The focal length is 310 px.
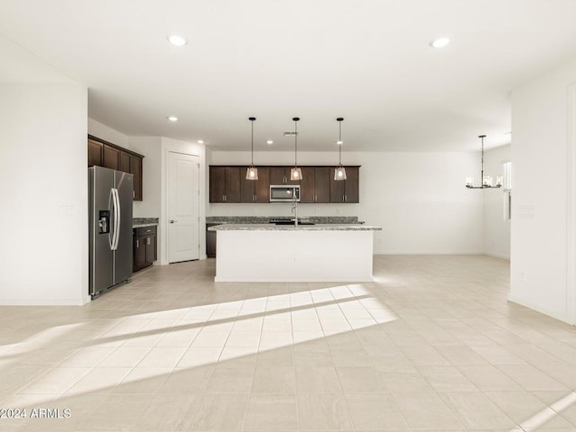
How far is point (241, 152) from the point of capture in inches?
315

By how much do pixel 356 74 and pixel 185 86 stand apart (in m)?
2.08

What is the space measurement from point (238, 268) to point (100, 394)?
320 centimetres

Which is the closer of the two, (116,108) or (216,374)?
(216,374)

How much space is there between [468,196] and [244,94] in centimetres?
679

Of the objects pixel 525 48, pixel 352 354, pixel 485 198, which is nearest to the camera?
pixel 352 354

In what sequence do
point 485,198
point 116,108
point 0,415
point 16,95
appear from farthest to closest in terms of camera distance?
point 485,198 > point 116,108 > point 16,95 > point 0,415

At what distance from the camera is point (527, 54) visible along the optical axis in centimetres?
307

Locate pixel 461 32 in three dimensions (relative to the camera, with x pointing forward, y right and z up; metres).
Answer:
(2.66, 1.48, 1.57)

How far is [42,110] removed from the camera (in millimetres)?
3758

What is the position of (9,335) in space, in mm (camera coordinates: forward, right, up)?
(2874, -2569, -1103)

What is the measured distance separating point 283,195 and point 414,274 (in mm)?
3530

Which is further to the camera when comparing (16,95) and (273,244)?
(273,244)

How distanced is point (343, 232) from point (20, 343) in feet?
13.6

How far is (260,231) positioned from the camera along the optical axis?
513 centimetres

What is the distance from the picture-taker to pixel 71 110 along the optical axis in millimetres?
3785

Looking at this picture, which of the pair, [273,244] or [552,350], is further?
[273,244]

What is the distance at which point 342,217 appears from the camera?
8.06m

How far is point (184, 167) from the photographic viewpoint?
23.0 ft

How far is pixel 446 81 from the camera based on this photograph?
12.2 feet

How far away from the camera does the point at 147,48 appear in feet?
9.68

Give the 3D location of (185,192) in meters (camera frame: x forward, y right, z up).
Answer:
(7.01, -2.32, 0.53)

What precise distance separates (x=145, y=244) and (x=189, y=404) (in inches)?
189
